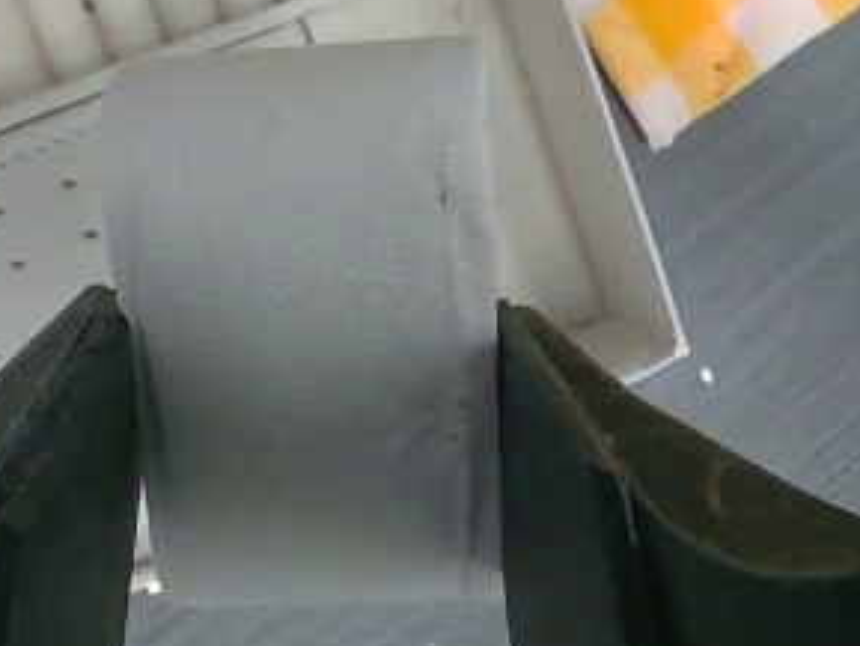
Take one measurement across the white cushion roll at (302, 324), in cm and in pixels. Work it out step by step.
Physical span ≈ 6.6 cm
Edges: (291, 48), (315, 604)
Span in the image = √((315 − 291)² + (604 − 48)²) = 557 px
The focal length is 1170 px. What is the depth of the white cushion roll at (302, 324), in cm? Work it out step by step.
Distance = focal length × physical span ÷ span in the image = 1170 × 6.6 ÷ 557 = 13.9 cm
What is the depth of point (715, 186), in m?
0.348
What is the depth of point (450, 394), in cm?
13.2
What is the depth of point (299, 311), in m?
0.132
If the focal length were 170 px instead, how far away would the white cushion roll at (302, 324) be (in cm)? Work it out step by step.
Distance = focal length × physical span ÷ span in the image = 170 × 6.6 ÷ 557 = 2.0 cm
